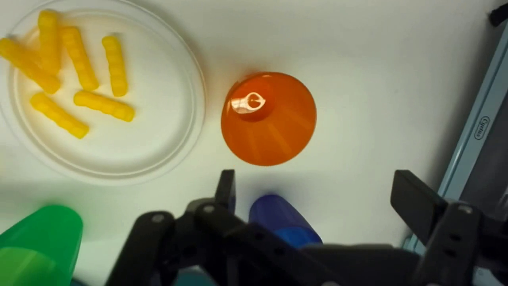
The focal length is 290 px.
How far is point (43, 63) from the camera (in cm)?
25.1
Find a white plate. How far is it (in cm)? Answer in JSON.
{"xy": [158, 123], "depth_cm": 29.7}
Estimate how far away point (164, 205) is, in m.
0.34
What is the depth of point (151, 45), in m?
0.27
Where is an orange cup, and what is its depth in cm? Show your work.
Location: (274, 135)
Edge pixels: (268, 72), (268, 166)
Size in pixels = 166 - 72 = 94 px
Real size ≈ 7.8 cm
Depth = focal length · real size / size in pixels = 290 · 7.8 / 94 = 24.1 cm
